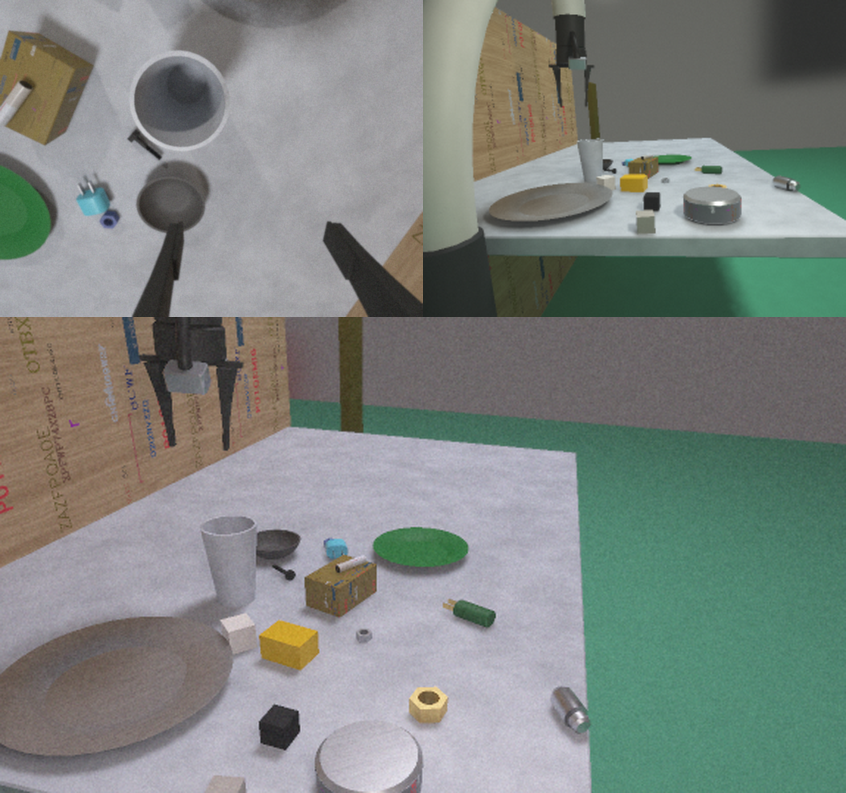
the box near <47, 80> compared to the nut near <108, 222>, nearer: The box.
closer: the battery near <14, 101> or pixel <132, 54>: The battery near <14, 101>.
the cup near <179, 100> depth (from camera): 10.1 inches.
further back: the charger near <92, 200> or pixel <239, 290>: Pixel <239, 290>.
the bowl near <171, 203> depth value: 12.2 inches.
less depth (the bolt near <143, 144> vs pixel <6, 49>): Pixel <6, 49>.
